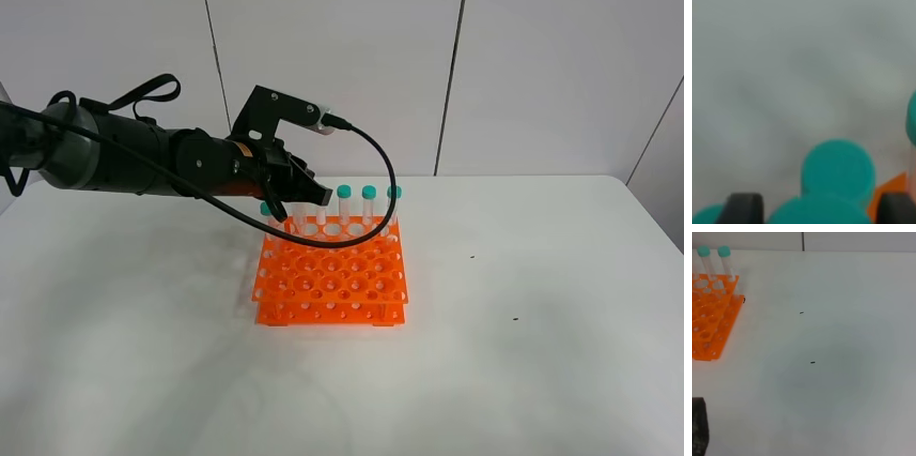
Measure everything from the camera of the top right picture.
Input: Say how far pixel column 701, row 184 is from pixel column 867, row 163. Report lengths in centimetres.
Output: Straight line: 15.1 centimetres.
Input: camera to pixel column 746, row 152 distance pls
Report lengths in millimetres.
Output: 312 millimetres from the camera.
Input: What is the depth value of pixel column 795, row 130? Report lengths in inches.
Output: The depth is 12.5 inches.
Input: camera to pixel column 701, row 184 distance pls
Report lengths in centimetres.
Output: Around 30.4 centimetres.
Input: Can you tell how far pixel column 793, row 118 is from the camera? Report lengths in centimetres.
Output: About 32.0 centimetres.
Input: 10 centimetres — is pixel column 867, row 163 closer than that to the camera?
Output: No.
